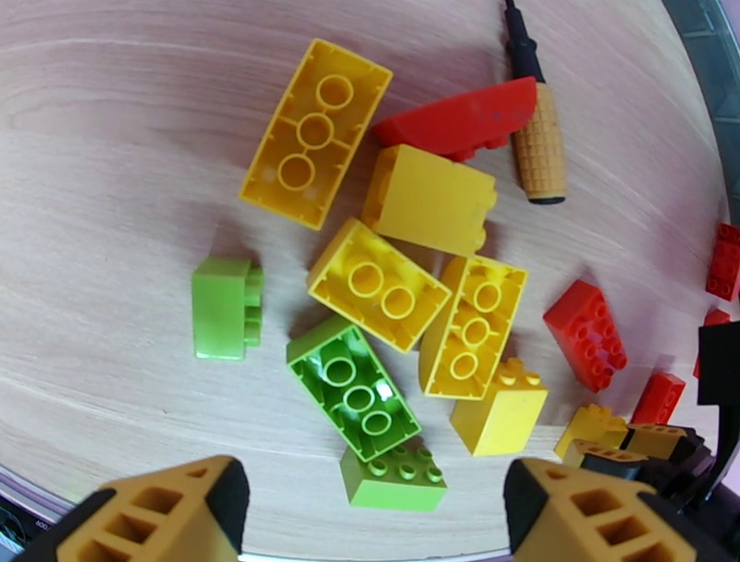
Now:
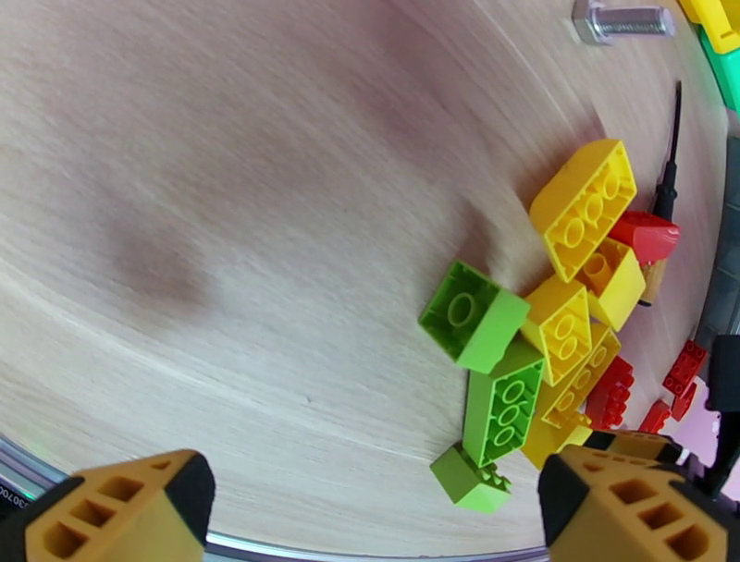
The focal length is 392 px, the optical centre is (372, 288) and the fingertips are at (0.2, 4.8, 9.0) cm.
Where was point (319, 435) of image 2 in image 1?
[194, 442]
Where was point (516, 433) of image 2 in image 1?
[392, 417]
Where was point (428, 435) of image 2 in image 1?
[308, 432]
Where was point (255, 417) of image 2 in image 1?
[139, 432]
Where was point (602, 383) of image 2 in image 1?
[553, 324]
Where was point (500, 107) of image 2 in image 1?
[185, 106]
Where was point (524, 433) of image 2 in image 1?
[407, 416]
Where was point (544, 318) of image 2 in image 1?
[315, 278]
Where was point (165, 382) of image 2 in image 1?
[73, 412]
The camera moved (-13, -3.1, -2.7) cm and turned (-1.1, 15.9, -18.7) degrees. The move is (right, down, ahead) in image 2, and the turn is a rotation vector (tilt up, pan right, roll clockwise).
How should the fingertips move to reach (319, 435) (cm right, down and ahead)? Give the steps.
In image 1: (194, 442)
Lens distortion: too large to triangulate
Depth by eye ≈ 16.6 cm
Right of the camera ≈ -2.4 cm
Down from the camera ≈ 6.6 cm
From the fingertips = (right, down, depth) - fingertips = (-2.4, 6.6, 16.6) - (0.2, 4.8, 9.0) = (-2.6, 1.8, 7.6) cm
Would closing now pinch that exact spot? no
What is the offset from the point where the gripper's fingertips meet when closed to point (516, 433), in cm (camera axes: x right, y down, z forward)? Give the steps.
In image 1: (392, 417)
Lens distortion: small
With the camera's turn undone = (392, 417) rotated by (1.1, -15.9, 18.7) degrees = (240, 395)
Shift in x = 240 - 516 = -276 px
Pixels from centre = 240 - 372 = -132 px
Depth = (focal length × move right - pixels from centre × move ahead) / shift = (392 × (-13) - (-132) × (-2.7)) / (-276) = (-5096 - 356.4) / (-276) = -5452.4 / (-276) = 19.8 cm
Right of the camera ≈ 8.1 cm
Down from the camera ≈ 8.1 cm
From the fingertips = (right, down, depth) - fingertips = (8.1, 8.1, 19.8) - (0.2, 4.8, 9.0) = (7.9, 3.3, 10.8) cm
Would closing now pinch that exact spot? no
